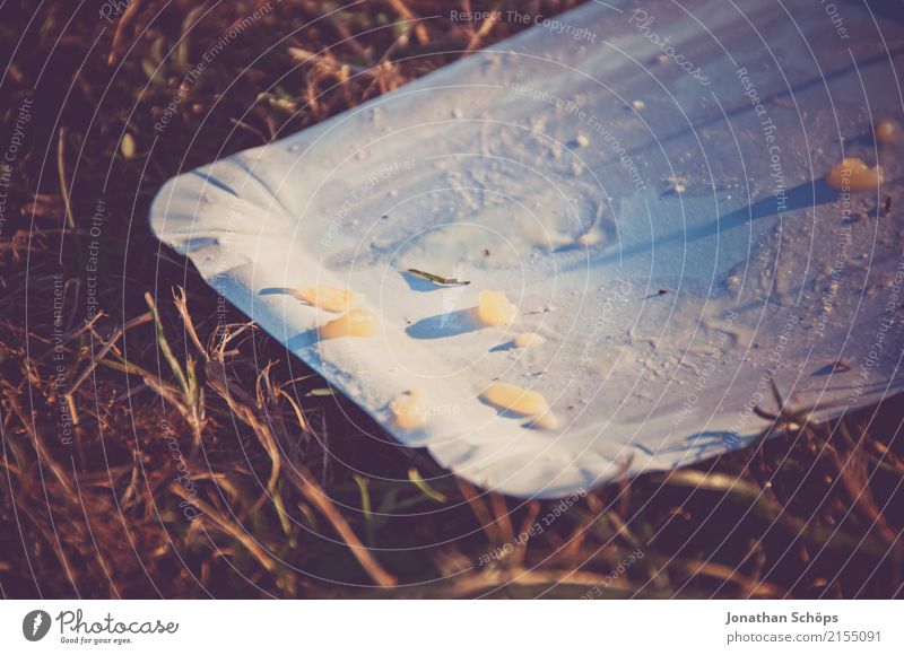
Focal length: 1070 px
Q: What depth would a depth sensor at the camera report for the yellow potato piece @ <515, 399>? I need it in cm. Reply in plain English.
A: 30.4 centimetres, roughly.
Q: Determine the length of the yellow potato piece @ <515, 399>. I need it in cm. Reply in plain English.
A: Maybe 1.9 centimetres.
